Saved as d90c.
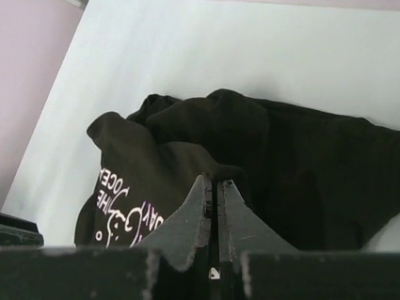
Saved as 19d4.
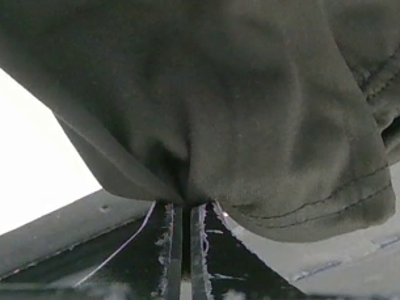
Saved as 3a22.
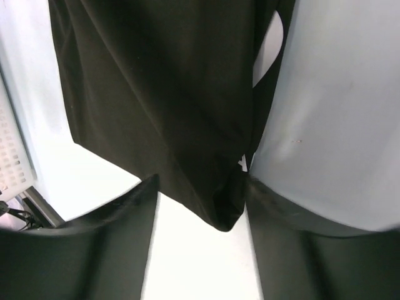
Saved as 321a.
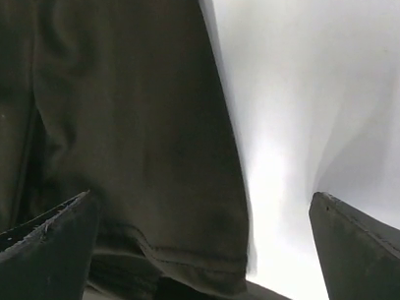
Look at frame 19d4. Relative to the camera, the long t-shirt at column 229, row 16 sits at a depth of 6.3 inches.
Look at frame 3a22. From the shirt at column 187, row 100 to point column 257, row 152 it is 2.0 inches.
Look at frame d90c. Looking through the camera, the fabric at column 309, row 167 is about 8.3 inches away.
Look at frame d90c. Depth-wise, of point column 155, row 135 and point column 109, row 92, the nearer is point column 155, row 135.
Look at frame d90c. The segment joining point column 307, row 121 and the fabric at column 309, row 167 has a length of 1.2 inches.
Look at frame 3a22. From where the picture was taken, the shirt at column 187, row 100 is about 5.7 inches away.
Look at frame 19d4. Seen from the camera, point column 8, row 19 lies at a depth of 6.4 inches.
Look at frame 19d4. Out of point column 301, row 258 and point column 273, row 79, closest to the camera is point column 273, row 79.
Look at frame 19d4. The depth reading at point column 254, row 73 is 6.3 inches.
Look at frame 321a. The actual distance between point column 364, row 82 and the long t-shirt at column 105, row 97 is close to 4.5 inches.
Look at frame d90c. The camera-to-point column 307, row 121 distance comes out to 8.7 inches.
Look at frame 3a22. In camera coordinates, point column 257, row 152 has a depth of 5.6 inches.
